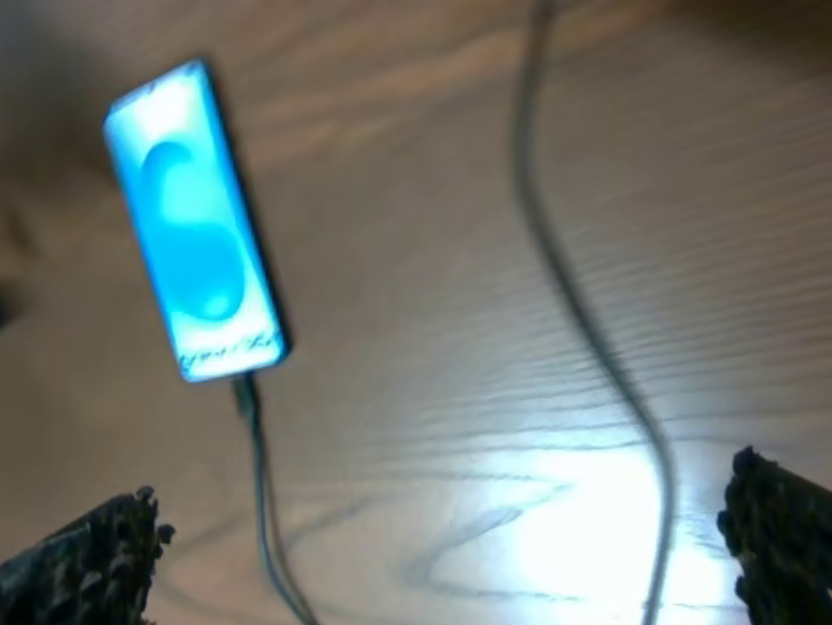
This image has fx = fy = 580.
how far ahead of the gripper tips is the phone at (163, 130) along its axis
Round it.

24 centimeters

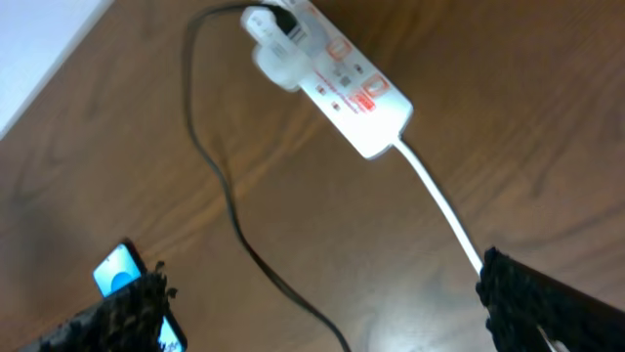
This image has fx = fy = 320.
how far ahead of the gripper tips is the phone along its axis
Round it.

24 centimeters

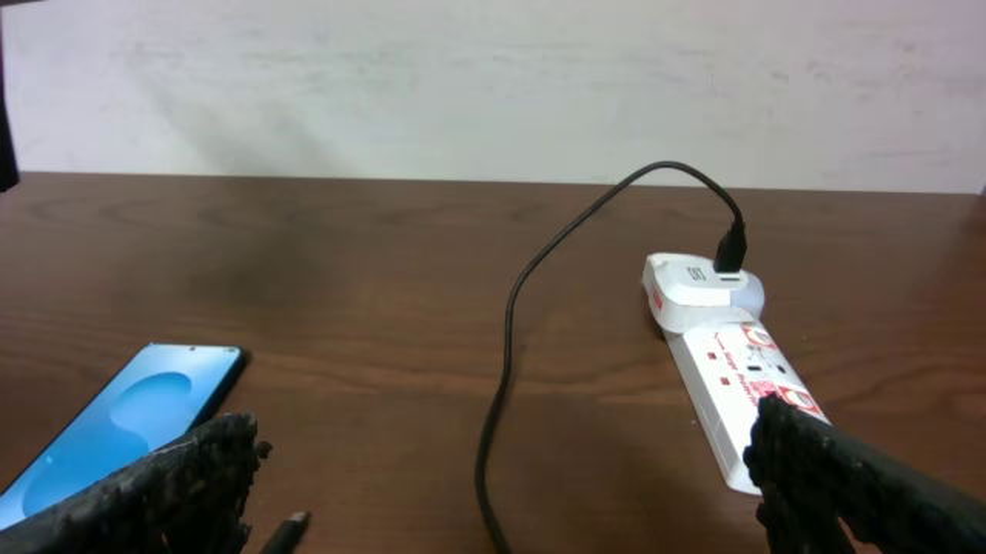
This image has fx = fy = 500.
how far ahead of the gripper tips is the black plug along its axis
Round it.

23 centimeters

